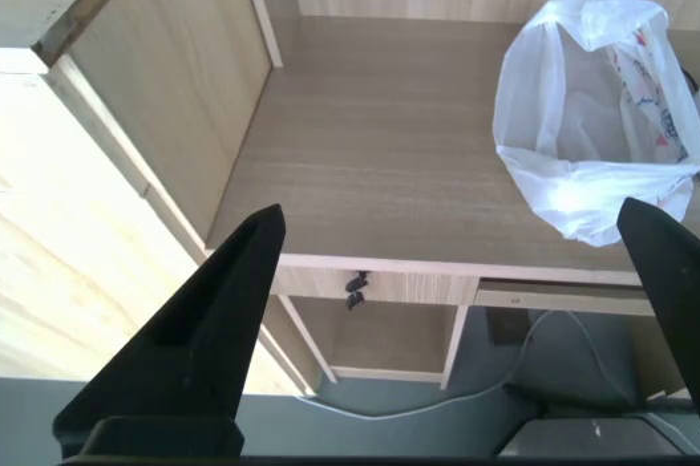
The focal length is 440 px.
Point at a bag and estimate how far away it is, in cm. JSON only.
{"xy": [599, 129], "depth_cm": 58.1}
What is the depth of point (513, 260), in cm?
48.4
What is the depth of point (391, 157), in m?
0.566
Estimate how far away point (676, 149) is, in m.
0.483
